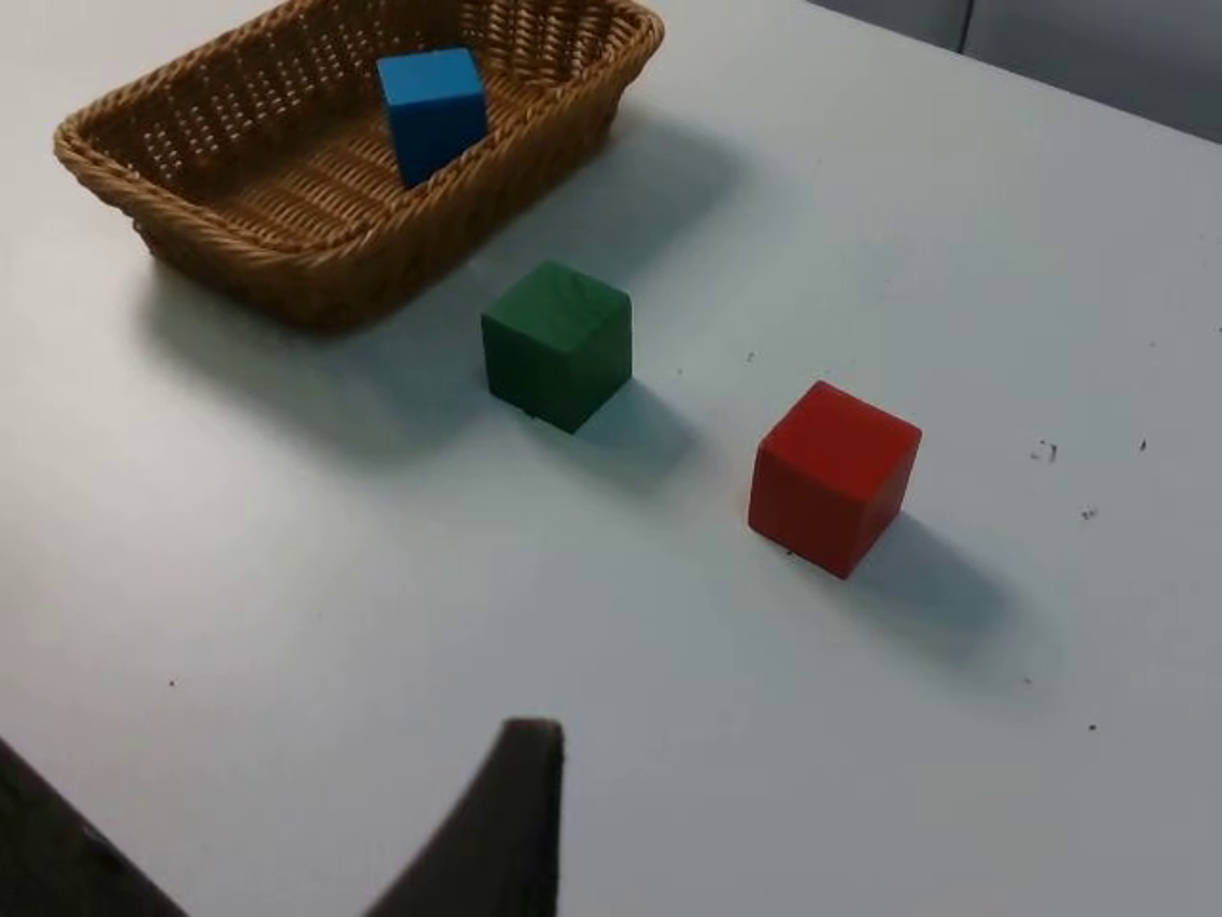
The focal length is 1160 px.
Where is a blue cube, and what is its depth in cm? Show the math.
Position in the image: (434, 113)
Edges: (388, 124), (485, 103)
Size in the image = sqrt((485 - 388)^2 + (124 - 103)^2) = 99 px
Actual size ≈ 5.2 cm
Distance from the camera = focal length * actual size / size in the image = 1160 * 5.2 / 99 = 60.9 cm
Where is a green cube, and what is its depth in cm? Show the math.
Position in the image: (558, 344)
Edges: (526, 414), (587, 276)
Size in the image = sqrt((587 - 526)^2 + (414 - 276)^2) = 151 px
Actual size ≈ 6.9 cm
Distance from the camera = focal length * actual size / size in the image = 1160 * 6.9 / 151 = 53.0 cm
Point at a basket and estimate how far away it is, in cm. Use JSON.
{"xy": [289, 268], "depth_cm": 51.3}
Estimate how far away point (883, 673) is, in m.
0.45
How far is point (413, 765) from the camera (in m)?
0.43
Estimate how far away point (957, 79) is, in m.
0.74
